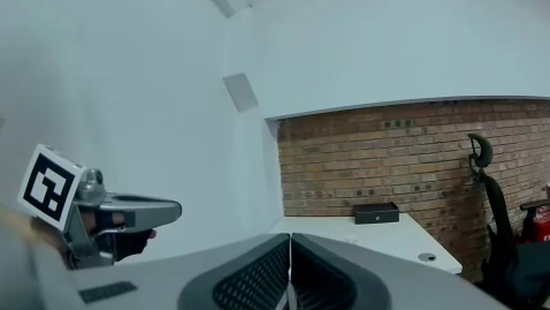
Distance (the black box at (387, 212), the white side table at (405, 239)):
0.222 m
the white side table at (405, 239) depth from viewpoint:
0.635 m
